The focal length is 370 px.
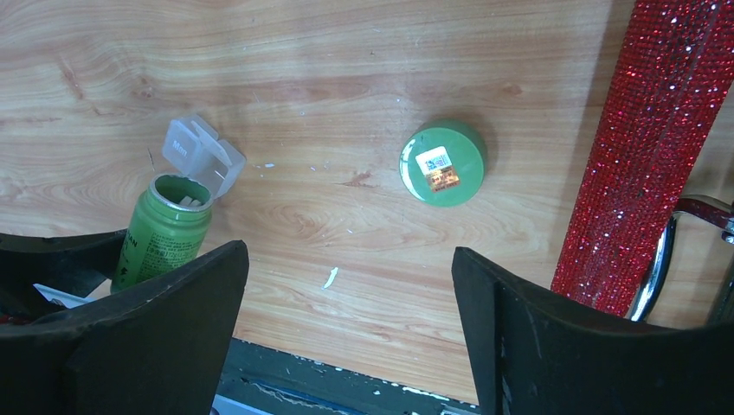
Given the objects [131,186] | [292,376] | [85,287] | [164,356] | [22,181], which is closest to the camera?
[164,356]

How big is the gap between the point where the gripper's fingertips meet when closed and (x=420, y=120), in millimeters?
108

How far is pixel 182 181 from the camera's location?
26.1cm

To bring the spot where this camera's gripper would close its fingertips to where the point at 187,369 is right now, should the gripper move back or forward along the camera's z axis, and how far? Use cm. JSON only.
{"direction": "back", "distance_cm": 4.9}

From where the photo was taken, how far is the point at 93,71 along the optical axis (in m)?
0.313

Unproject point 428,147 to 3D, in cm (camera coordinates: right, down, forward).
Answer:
(3.7, -3.2, 20.8)

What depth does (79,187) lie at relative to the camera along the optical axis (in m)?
0.403

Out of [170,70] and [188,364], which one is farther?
[170,70]

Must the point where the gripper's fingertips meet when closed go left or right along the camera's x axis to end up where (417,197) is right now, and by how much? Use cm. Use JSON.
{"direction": "right", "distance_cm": 3.9}

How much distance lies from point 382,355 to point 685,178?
259 mm

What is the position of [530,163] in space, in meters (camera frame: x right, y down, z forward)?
(0.094, -0.023, 0.209)

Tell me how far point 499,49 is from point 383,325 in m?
0.227

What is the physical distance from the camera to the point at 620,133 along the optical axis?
0.520ft

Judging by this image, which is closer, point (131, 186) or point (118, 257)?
point (118, 257)

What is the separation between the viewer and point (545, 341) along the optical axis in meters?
0.071

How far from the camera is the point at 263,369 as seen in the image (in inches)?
16.75

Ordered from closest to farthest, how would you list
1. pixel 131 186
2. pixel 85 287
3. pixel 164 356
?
pixel 164 356 → pixel 85 287 → pixel 131 186

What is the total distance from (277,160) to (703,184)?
0.828 ft

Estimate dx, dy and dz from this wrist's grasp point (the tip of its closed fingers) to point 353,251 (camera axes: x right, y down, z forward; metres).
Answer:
(-0.002, 0.018, 0.141)

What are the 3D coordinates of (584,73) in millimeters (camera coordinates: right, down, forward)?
(108, -65, 180)

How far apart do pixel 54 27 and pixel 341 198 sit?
28.4cm

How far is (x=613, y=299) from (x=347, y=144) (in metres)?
0.176

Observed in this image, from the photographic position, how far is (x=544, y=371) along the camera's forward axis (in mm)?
71

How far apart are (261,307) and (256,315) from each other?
0.66 inches

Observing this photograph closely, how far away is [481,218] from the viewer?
0.774 feet

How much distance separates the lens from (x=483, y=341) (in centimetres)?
10.8

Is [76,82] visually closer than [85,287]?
No
